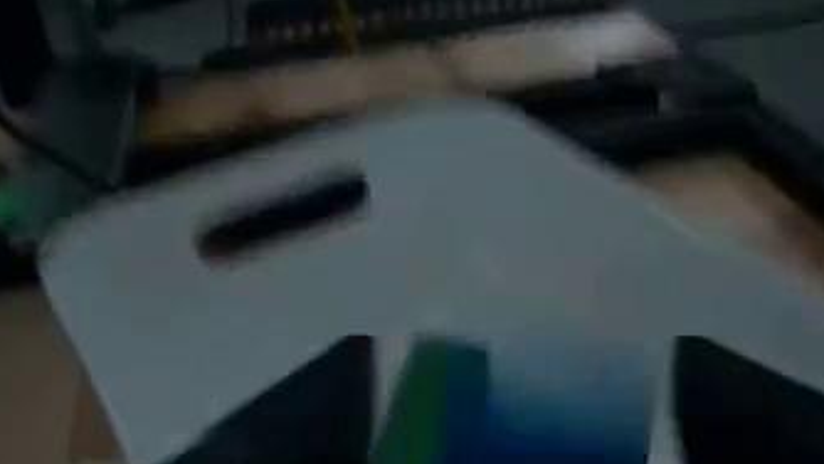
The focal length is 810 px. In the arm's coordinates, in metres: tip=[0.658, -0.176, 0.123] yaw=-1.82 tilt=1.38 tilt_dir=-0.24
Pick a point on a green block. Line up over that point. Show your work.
Green block: pixel (442, 378)
Spot straight below the gripper: below the image
Error right in the image ≈ -0.020 m
Error up in the image ≈ 0.097 m
Image right, in the arm's axes = (cos(yaw), sin(yaw)) = (cos(-1.82), sin(-1.82)) = (-0.247, -0.969)
Image up, in the arm's axes = (-sin(yaw), cos(yaw)) = (0.969, -0.247)
Move = error right · image right + error up · image up = -0.020 · (-0.247, -0.969) + 0.097 · (0.969, -0.247) = (0.099, -0.005) m
Goal = tip + move = (0.658, -0.176) + (0.099, -0.005) = (0.757, -0.181) m
Length of the move = √(0.099² + (-0.005)²) = 0.099 m
Lined up before the move (within 0.02 m)? 0.099 ≥ 0.02, so no
